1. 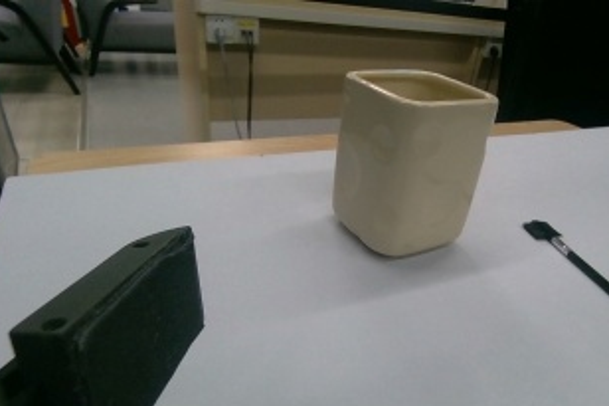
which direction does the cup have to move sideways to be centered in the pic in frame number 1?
Left.
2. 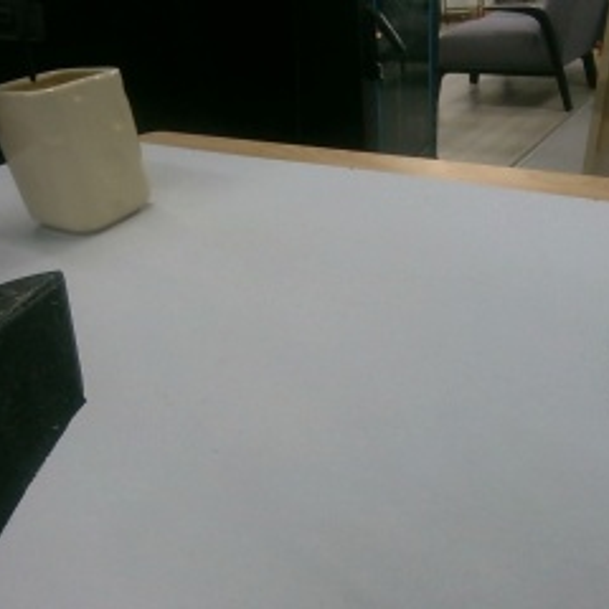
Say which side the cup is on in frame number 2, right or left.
Left.
